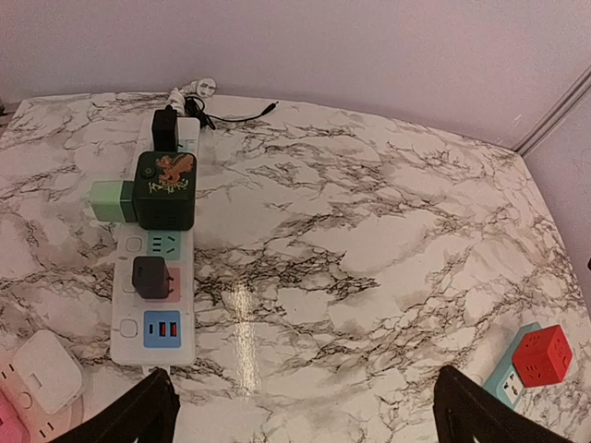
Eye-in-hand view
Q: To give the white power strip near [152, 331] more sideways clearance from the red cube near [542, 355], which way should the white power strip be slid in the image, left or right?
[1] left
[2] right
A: 1
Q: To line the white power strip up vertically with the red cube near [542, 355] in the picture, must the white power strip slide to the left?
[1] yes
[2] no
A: 2
